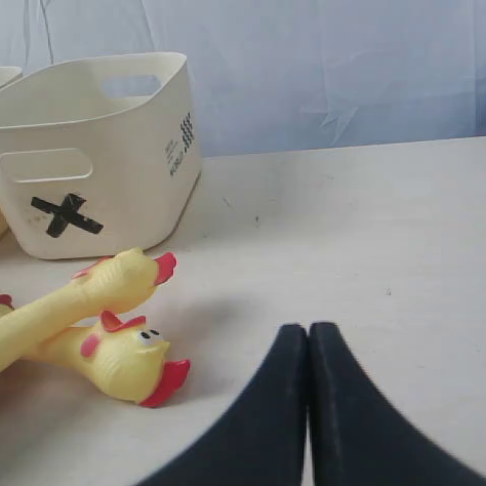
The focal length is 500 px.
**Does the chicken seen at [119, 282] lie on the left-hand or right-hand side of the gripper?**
Left

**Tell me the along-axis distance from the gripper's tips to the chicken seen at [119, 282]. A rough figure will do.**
0.22 m

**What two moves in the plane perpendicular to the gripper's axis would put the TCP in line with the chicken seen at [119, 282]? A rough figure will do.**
0.13 m to the left, then 0.09 m down

